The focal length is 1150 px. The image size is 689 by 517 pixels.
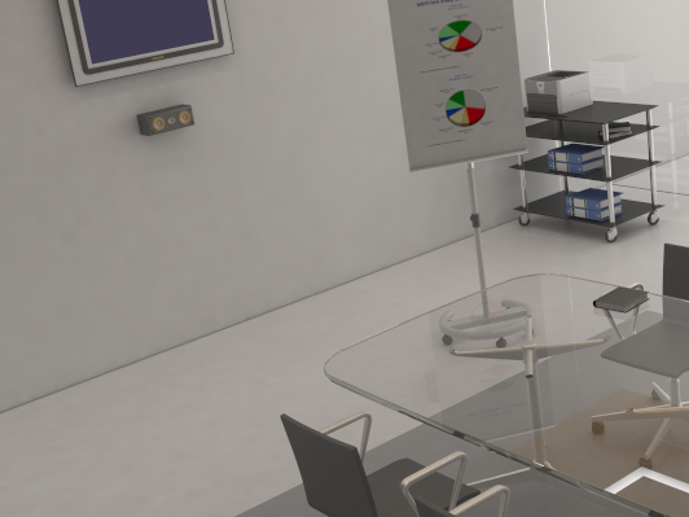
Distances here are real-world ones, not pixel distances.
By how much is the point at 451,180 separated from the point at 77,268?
2.83 m

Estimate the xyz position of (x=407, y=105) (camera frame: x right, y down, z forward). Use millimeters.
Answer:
(332, -805, 6043)

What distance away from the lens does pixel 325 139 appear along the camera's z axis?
7.53 meters

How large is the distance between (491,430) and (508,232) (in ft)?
15.4

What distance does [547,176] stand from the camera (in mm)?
8808

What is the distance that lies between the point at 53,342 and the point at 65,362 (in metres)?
0.14

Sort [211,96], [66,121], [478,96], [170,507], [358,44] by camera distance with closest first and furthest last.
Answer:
[170,507], [478,96], [66,121], [211,96], [358,44]

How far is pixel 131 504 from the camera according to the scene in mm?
5255

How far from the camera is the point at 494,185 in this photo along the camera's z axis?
8488 millimetres

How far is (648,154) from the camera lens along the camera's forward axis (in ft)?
26.5

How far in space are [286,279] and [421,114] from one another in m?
1.88

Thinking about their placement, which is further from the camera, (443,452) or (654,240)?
(654,240)

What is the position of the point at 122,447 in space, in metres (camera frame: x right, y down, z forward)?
(-1.10, 0.94, 5.85)

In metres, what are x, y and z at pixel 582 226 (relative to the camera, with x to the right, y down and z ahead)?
(1.73, -0.24, 8.26)

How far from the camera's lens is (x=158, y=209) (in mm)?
6900

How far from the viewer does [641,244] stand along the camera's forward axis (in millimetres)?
7672

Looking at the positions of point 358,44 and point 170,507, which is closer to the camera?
point 170,507

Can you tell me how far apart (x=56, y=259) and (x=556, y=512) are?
10.9 feet

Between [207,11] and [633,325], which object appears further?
[207,11]

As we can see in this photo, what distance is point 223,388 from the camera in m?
6.38

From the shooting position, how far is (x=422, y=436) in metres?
5.44

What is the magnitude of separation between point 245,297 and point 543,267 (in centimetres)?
195

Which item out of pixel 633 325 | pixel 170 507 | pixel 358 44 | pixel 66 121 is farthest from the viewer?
pixel 358 44
